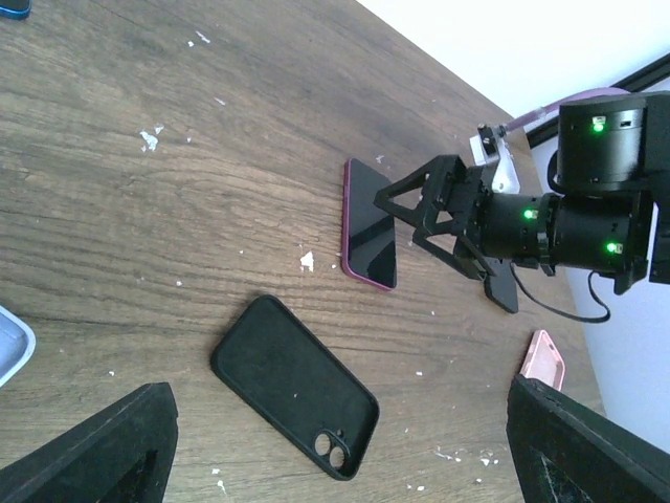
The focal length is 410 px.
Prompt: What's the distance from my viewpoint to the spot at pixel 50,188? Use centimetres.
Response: I'd estimate 26.0 cm.

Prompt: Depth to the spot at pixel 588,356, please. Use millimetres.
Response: 721 mm from the camera.

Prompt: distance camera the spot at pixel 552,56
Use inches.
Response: About 29.1 in.

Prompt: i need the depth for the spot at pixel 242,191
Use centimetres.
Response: Around 35.7 cm.

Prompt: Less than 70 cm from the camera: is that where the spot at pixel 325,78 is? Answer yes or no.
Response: yes

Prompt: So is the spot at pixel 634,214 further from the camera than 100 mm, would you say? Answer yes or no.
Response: yes

